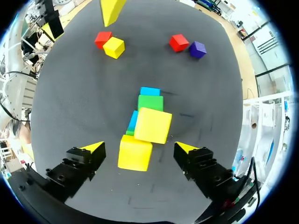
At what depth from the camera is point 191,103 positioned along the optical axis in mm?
189

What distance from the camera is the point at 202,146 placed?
0.610ft

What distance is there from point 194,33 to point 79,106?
0.372 m

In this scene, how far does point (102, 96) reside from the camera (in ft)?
0.570

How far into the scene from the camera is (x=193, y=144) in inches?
7.25

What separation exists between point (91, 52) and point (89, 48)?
0.72 inches

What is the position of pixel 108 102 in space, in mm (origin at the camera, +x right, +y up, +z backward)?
(-63, 10, -174)

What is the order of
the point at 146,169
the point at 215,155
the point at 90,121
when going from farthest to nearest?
the point at 215,155, the point at 90,121, the point at 146,169

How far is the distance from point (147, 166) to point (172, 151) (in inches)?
4.41

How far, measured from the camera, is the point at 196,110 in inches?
7.46

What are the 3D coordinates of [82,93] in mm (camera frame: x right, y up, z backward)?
(-121, 31, -170)

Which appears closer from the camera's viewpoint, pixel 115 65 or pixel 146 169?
pixel 146 169

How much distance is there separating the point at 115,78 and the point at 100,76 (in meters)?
0.034

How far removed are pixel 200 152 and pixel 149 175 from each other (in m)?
0.151

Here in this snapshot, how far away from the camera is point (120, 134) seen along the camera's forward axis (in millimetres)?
173

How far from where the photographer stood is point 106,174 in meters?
0.163

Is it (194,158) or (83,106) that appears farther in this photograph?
(83,106)

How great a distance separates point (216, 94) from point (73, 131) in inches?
13.42

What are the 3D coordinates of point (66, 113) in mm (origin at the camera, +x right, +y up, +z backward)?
(-163, -10, -164)

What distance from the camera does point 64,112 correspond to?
0.163 meters

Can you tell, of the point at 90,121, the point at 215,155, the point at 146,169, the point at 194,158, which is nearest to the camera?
the point at 194,158

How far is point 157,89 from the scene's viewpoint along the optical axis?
154 mm
